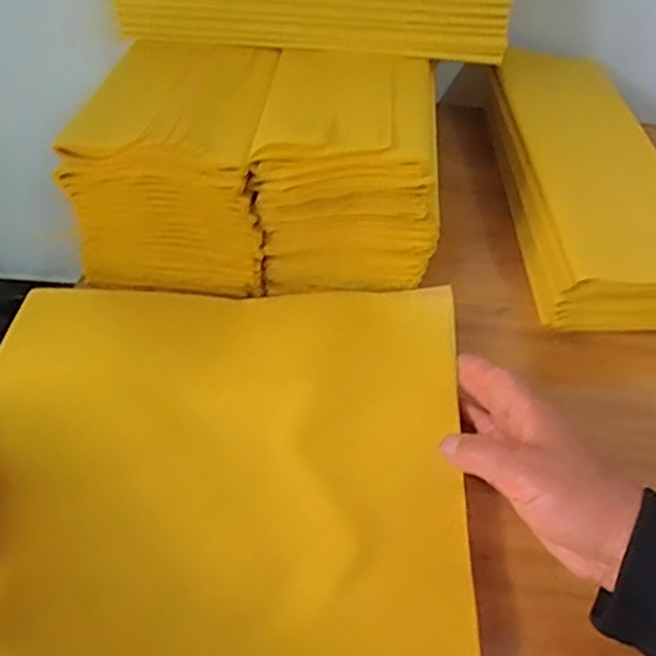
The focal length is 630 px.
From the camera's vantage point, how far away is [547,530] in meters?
0.30

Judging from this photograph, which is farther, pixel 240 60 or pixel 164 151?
pixel 240 60

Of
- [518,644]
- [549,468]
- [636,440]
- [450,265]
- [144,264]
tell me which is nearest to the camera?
[549,468]

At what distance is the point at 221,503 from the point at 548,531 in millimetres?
178

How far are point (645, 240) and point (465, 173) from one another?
0.580 ft

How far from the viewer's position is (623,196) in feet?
1.64

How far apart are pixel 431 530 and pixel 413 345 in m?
0.12

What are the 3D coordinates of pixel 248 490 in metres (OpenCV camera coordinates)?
(-0.046, 0.095, 0.367)

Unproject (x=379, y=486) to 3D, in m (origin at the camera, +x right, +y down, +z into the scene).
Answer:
(0.031, 0.094, 0.373)

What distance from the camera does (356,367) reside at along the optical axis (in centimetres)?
42.0

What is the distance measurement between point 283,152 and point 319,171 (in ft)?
0.09

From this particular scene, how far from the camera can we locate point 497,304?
0.50 metres

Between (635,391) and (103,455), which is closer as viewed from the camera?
(103,455)

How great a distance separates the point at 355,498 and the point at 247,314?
0.16m

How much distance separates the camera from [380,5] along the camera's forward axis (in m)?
0.49

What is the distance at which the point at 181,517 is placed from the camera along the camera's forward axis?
360mm

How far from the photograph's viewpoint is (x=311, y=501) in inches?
14.36

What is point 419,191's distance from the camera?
0.41 m

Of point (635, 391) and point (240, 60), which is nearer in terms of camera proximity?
point (635, 391)

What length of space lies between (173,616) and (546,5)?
72.3 centimetres

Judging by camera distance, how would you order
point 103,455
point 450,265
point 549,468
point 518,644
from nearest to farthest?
point 549,468, point 518,644, point 103,455, point 450,265

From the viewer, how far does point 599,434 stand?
421 mm

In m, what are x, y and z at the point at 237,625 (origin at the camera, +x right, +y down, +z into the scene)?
(-0.047, 0.154, 0.326)
